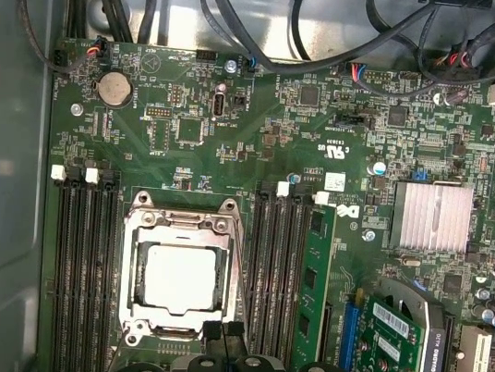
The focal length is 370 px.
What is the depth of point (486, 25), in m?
0.235
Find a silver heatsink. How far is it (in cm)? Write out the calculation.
Location: (432, 213)
Edge pixels: (393, 214), (470, 220)
Apparent size = √((470 − 393)² + (220 − 214)²) = 77 px
Actual size ≈ 4.7 cm
Distance from the camera = focal length × actual size / apparent size = 370 × 4.7 / 77 = 22.6 cm
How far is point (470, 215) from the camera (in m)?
0.240
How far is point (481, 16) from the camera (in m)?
0.235
